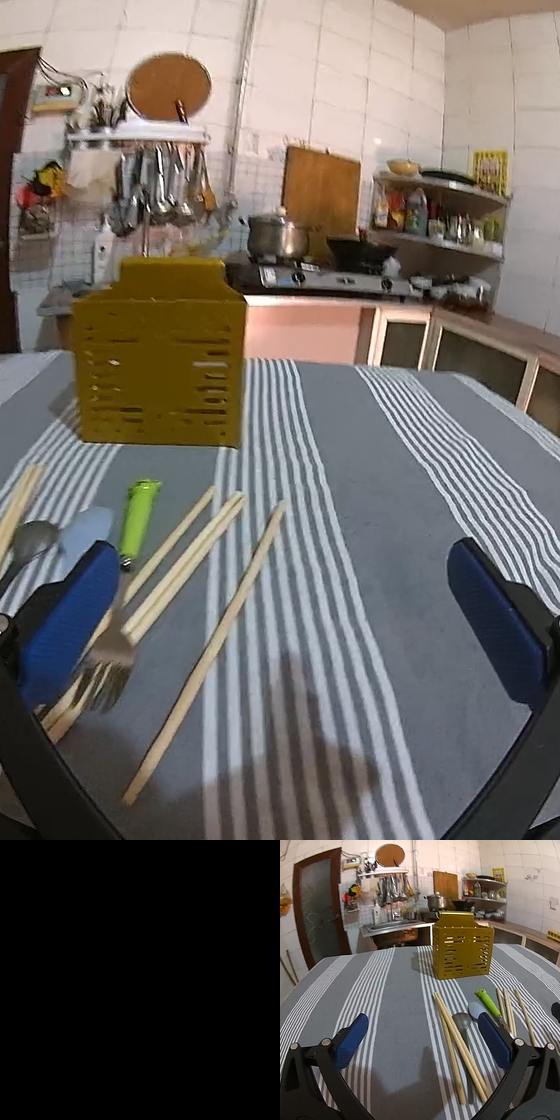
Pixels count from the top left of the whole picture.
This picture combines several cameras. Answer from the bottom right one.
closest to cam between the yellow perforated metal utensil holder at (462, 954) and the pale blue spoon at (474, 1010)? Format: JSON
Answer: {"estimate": "pale blue spoon"}
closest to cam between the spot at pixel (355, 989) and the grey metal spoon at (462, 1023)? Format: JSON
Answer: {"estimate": "grey metal spoon at (462, 1023)"}
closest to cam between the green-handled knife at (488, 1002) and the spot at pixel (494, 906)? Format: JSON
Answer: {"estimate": "green-handled knife at (488, 1002)"}
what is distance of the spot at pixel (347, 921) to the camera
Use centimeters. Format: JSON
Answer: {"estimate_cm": 127.2}
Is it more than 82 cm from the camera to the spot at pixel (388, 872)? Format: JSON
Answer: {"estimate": true}
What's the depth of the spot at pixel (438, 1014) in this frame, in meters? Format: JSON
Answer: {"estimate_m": 0.238}
